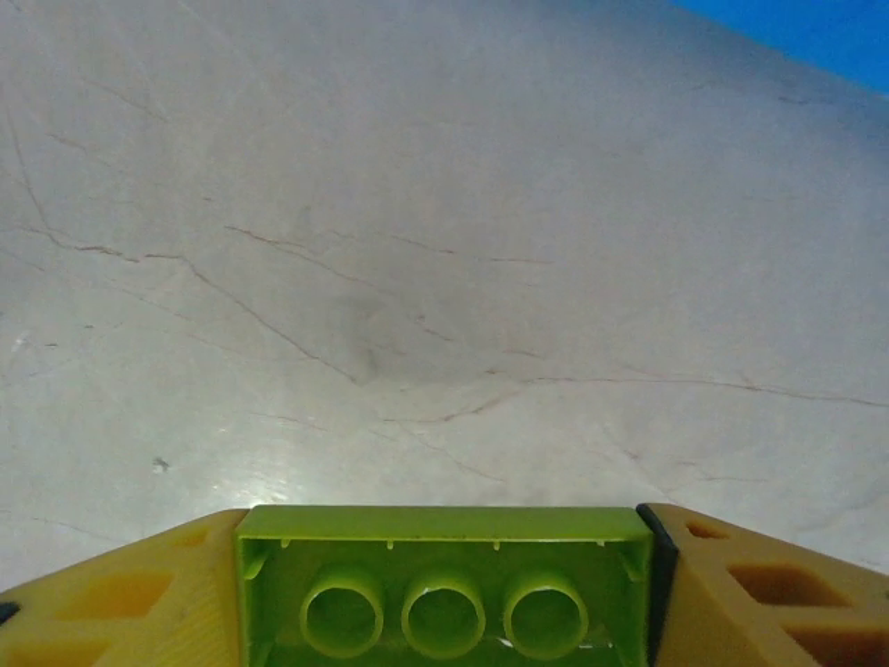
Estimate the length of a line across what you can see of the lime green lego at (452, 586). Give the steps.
Actual size ~ 6.1 cm
Opposite edges: (238, 586), (647, 586)
Size in the image = 647 - 238 = 409 px
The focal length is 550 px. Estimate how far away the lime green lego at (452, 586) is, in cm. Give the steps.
Distance from the camera = focal length * actual size / size in the image = 550 * 6.1 / 409 = 8.2 cm
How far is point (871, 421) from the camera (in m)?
0.160
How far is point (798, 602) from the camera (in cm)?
7.0
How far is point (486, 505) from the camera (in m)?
0.160
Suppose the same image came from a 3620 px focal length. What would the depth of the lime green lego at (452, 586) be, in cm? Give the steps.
Distance from the camera = focal length * actual size / size in the image = 3620 * 6.1 / 409 = 54.0 cm
